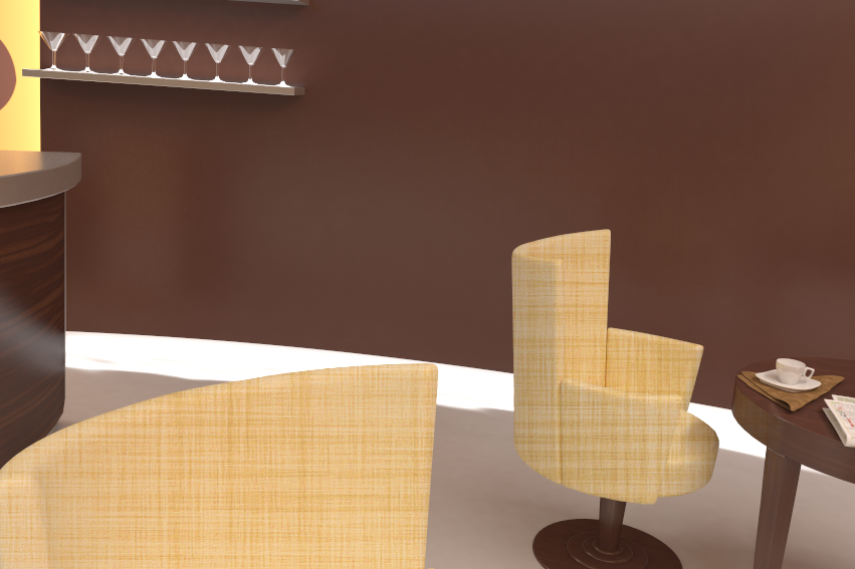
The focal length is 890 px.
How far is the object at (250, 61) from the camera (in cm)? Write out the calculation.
Endpoints: (250, 47), (247, 83)
Physical size ≈ 17.2 cm
Apparent size = √((250 - 247)² + (83 - 47)²) = 36 px
Depth = focal length · physical size / apparent size = 890 · 17.2 / 36 = 425.2 cm
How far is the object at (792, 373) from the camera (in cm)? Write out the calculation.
Endpoints: (756, 373), (814, 388)
Physical size ≈ 17.5 cm
Apparent size = √((814 - 756)² + (388 - 373)²) = 60 px
Depth = focal length · physical size / apparent size = 890 · 17.5 / 60 = 259.6 cm
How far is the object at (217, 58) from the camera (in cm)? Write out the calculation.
Endpoints: (217, 44), (215, 81)
Physical size ≈ 17.6 cm
Apparent size = √((217 - 215)² + (81 - 44)²) = 37 px
Depth = focal length · physical size / apparent size = 890 · 17.6 / 37 = 423.4 cm
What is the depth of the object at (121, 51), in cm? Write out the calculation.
Endpoints: (121, 37), (119, 74)
Physical size ≈ 17.5 cm
Apparent size = √((121 - 119)² + (74 - 37)²) = 37 px
Depth = focal length · physical size / apparent size = 890 · 17.5 / 37 = 420.9 cm
